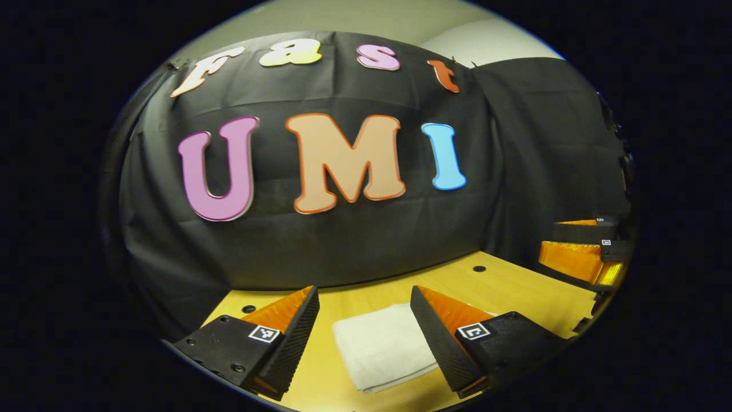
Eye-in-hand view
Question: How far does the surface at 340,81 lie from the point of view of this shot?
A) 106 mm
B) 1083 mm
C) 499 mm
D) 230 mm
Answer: C

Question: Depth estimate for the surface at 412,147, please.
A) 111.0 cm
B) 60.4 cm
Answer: B

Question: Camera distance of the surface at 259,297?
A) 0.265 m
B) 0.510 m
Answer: B

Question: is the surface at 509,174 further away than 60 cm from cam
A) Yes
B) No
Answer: A

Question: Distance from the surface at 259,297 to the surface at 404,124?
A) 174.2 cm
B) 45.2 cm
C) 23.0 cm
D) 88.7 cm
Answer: D

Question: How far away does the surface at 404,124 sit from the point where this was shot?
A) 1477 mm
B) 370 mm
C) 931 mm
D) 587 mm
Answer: D

